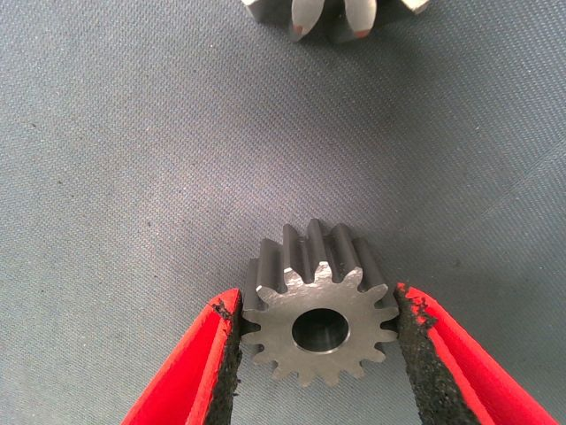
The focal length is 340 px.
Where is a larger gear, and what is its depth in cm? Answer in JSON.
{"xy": [315, 288], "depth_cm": 8.0}
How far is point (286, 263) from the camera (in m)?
0.083
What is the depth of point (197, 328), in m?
0.075
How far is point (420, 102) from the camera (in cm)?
9.3
